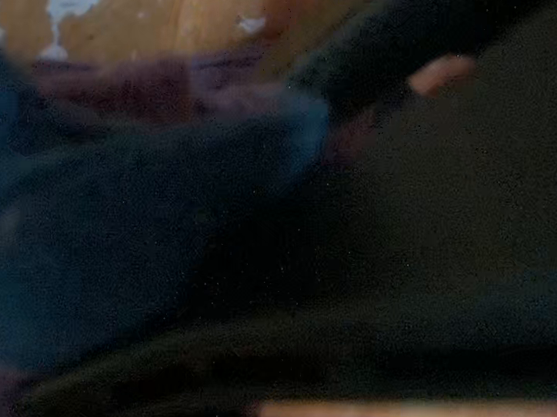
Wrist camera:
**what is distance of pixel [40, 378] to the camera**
Estimated at 5.7 centimetres.

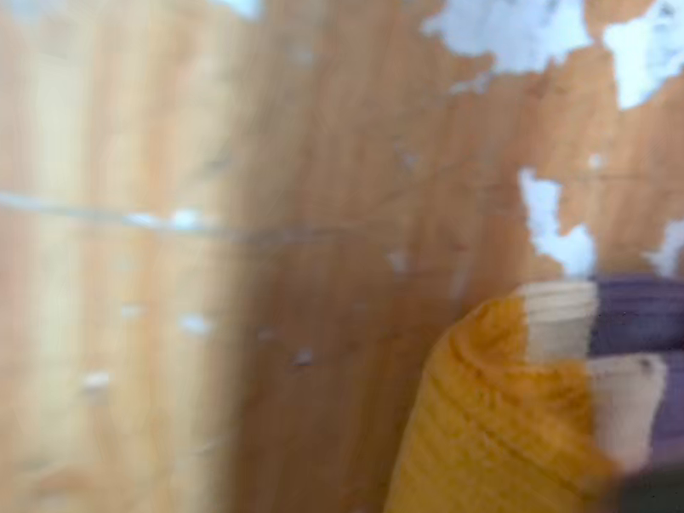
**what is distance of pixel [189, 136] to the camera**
Estimated at 6.6 centimetres.

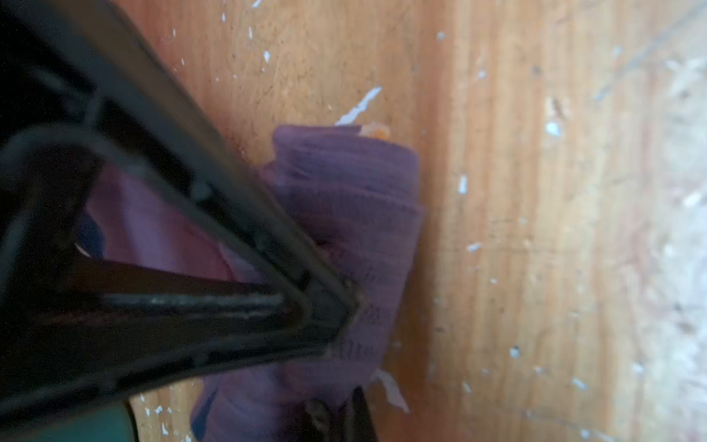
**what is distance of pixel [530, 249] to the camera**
Estimated at 8.1 centimetres.

